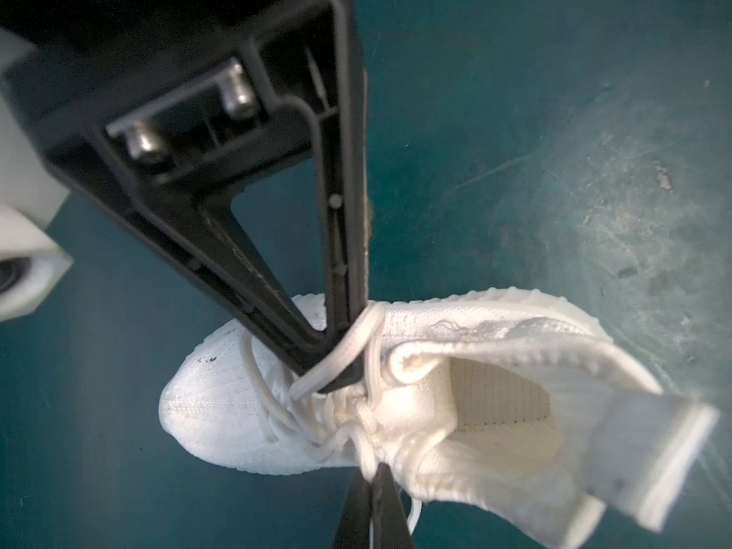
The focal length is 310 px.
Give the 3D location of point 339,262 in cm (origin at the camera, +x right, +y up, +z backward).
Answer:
(-0.6, 0.2, -7.5)

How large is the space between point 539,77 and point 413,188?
0.085m

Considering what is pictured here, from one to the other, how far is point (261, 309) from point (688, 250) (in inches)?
7.45

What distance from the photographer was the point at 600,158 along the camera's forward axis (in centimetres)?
15.9

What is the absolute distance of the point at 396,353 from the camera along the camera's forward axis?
104 mm

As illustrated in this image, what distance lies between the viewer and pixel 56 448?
0.851ft

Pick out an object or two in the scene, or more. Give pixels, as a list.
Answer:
- laces (353, 333)

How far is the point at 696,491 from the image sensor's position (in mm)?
131

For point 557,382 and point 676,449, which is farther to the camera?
point 557,382

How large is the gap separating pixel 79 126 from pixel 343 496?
195 mm

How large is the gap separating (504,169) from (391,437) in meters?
0.144

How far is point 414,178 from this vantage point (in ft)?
0.621

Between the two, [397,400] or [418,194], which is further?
[418,194]

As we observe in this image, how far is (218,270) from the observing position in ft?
0.227

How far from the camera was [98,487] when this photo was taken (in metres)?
0.239

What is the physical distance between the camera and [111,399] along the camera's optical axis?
9.65 inches

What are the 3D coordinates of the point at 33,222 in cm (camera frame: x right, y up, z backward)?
(-9.1, 1.3, -8.6)

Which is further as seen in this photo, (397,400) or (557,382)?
(397,400)
